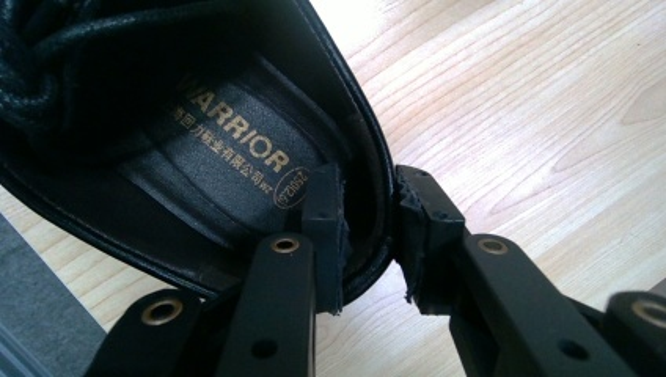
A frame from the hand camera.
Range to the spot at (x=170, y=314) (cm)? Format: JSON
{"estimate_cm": 6.0}

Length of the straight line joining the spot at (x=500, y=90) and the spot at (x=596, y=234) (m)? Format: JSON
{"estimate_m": 0.125}

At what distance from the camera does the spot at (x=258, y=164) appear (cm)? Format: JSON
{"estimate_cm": 16.1}

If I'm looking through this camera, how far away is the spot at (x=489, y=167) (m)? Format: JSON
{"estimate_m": 0.203}

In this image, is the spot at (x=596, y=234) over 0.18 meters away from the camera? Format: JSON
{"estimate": true}

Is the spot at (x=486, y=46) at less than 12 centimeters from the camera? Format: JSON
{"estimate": false}

